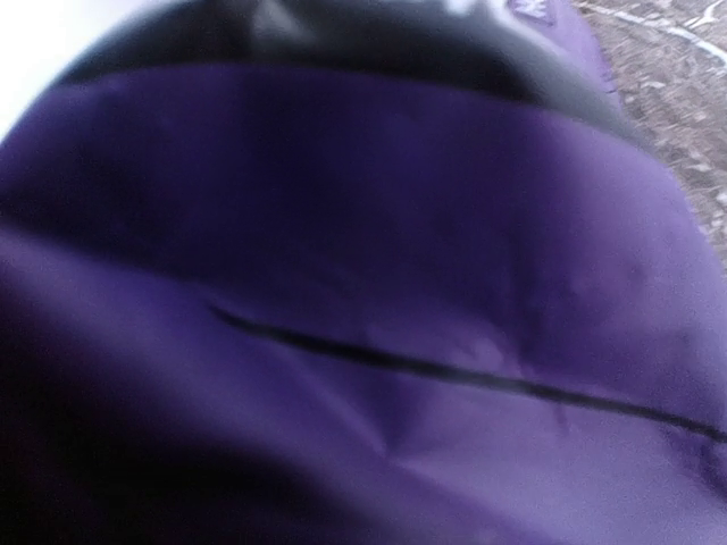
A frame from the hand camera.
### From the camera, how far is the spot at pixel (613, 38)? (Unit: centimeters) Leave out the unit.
20.7

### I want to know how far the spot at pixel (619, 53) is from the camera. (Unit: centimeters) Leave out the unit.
20.0

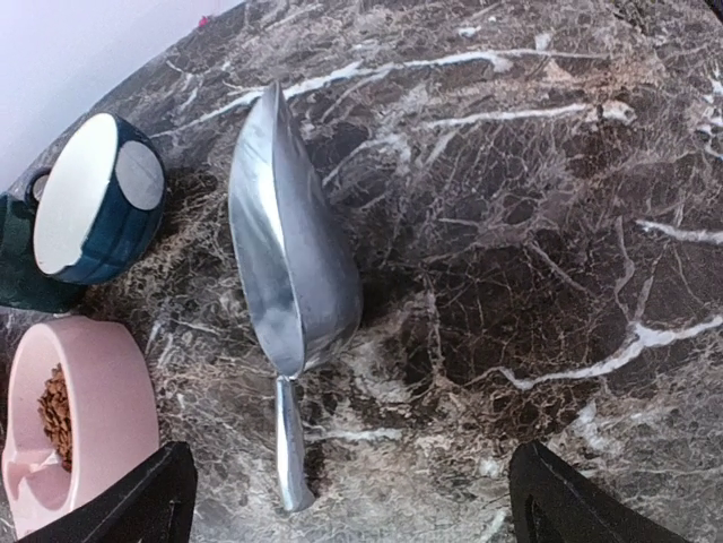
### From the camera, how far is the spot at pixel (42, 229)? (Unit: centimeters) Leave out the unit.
21.2

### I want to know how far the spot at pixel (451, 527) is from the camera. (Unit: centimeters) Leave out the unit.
13.2

